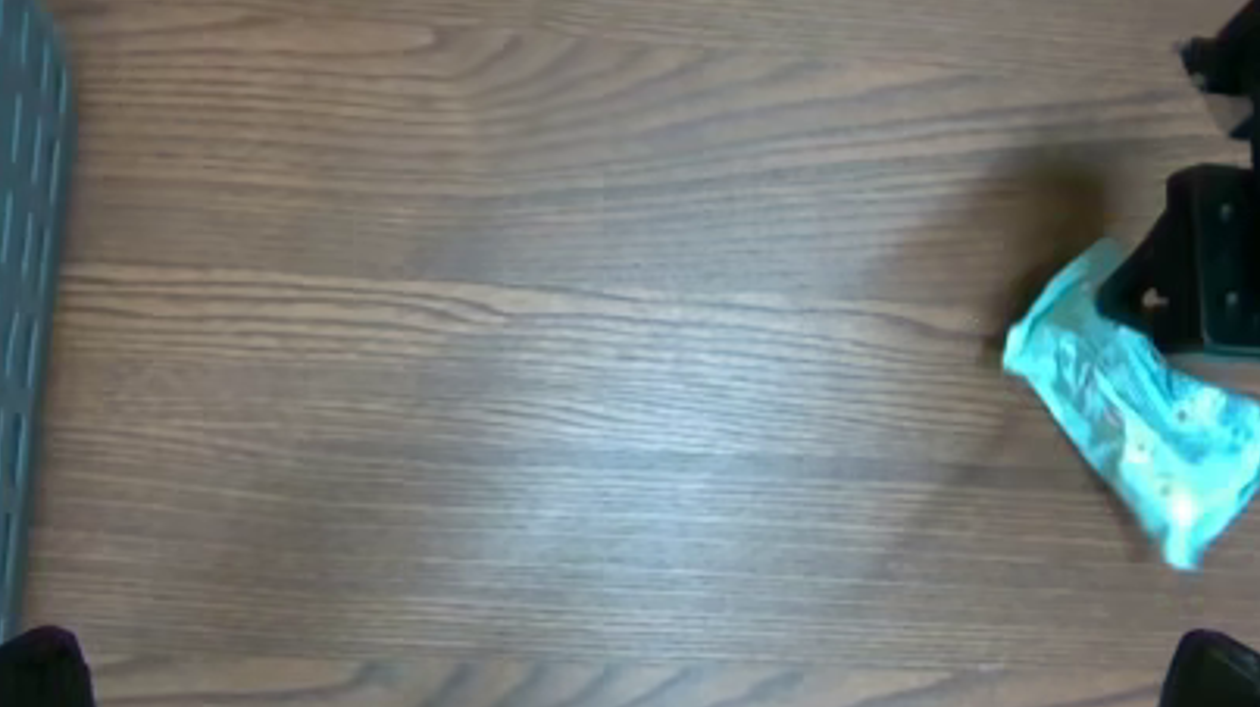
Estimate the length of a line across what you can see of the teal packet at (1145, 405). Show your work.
Physical size ~ 12.4 cm
Edge pixels: (1041, 296), (1243, 509)
Size in the image = sqrt((1243 - 1041)**2 + (509 - 296)**2) = 294 px
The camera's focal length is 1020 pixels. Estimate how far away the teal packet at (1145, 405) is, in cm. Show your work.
Distance from the camera = focal length * physical size / size in the image = 1020 * 12.4 / 294 = 43.0 cm
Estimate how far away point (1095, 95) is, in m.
0.506
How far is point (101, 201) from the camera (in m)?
0.442
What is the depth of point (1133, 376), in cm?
44.1
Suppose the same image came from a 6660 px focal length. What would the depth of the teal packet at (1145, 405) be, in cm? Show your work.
Distance from the camera = focal length * physical size / size in the image = 6660 * 12.4 / 294 = 280.9 cm
